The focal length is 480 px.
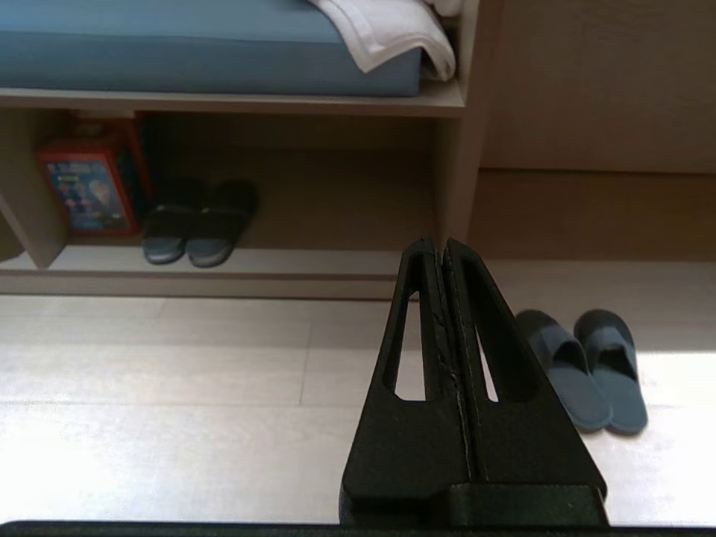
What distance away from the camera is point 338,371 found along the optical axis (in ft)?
2.917

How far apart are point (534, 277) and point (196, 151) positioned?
3.017 feet

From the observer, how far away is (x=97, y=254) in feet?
3.368

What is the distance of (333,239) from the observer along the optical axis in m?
1.046

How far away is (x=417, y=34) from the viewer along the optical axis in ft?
2.250

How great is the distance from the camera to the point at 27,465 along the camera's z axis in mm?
782

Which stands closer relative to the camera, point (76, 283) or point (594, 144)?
point (76, 283)

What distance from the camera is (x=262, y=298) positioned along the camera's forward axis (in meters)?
1.025

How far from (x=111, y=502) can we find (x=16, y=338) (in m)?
0.426

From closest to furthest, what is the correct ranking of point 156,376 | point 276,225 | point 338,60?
point 338,60, point 156,376, point 276,225

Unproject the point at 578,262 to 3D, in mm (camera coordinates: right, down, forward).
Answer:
(513, -16, 1074)

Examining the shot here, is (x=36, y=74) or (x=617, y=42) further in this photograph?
(x=617, y=42)

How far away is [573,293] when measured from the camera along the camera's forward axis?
39.62 inches

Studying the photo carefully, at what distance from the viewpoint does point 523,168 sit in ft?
4.430

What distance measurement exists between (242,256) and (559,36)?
90.2cm

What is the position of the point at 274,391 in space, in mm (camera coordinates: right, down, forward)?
(-145, 217, 863)

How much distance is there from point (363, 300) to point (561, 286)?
0.438 metres

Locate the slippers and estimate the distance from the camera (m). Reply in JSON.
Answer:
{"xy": [613, 370], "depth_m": 0.841}
